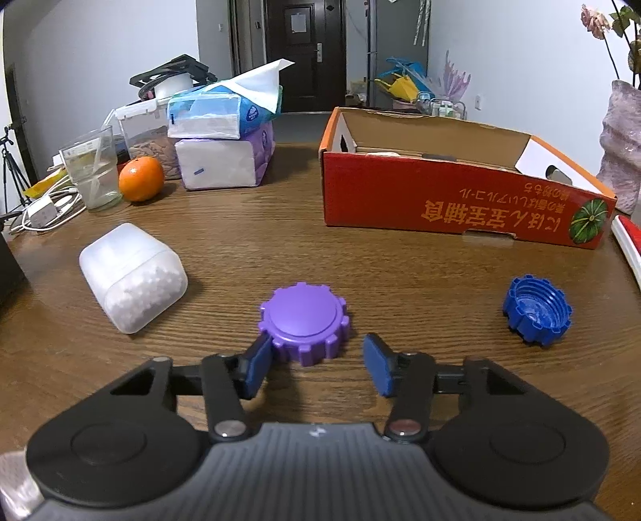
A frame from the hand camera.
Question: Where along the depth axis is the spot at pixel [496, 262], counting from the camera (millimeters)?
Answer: ~227 millimeters

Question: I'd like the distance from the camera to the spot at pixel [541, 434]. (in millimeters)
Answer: ~45 millimeters

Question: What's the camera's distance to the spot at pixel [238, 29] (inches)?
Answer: ~106 inches

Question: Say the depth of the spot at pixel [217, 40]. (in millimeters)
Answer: ~2155 millimeters

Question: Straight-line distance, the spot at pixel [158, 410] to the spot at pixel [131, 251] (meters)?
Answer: ~0.16 meters

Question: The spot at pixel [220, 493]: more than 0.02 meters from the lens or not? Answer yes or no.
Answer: yes

